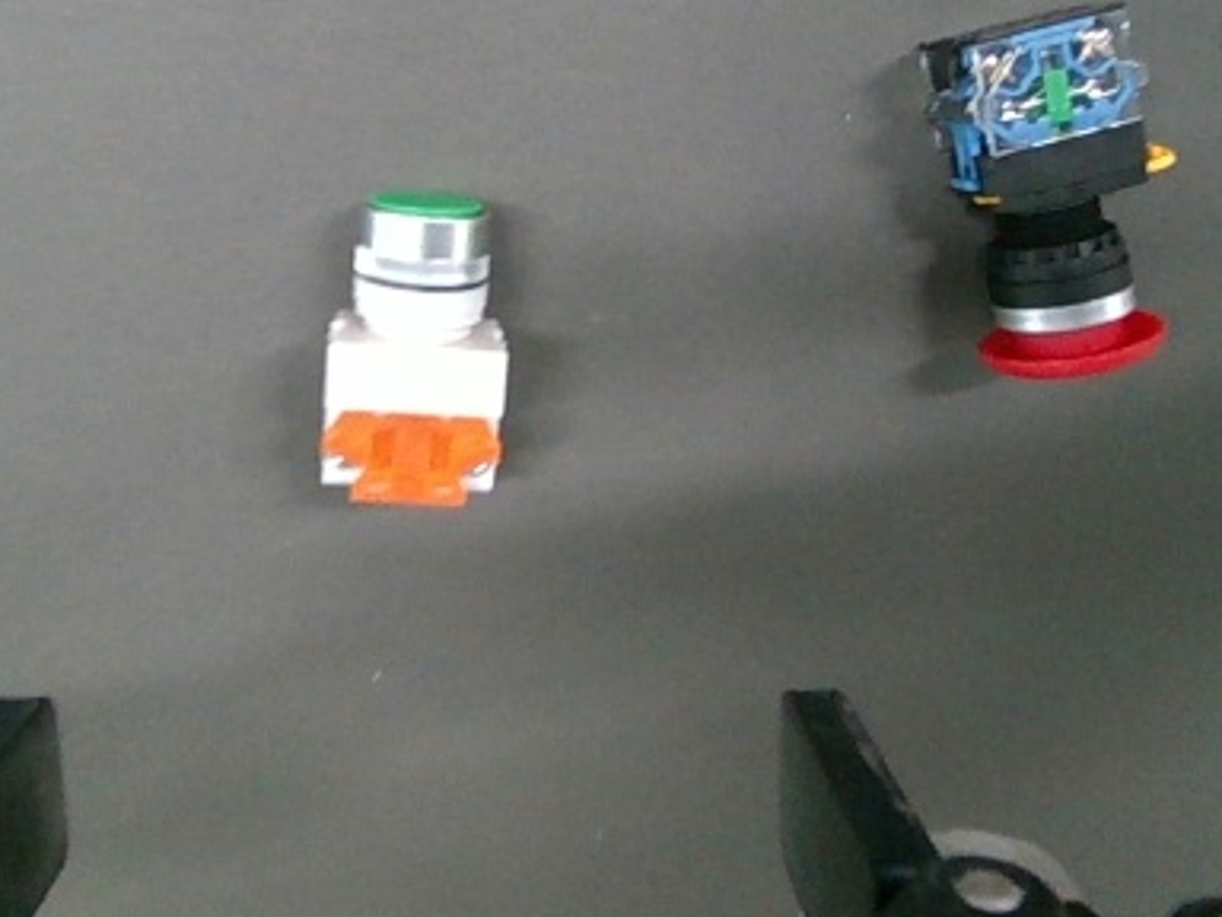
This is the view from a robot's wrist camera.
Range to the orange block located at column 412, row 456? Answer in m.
0.26 meters or so.
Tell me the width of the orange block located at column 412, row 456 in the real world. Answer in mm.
Roughly 19 millimeters.
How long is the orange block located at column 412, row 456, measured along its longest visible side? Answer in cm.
It's about 3 centimeters long.
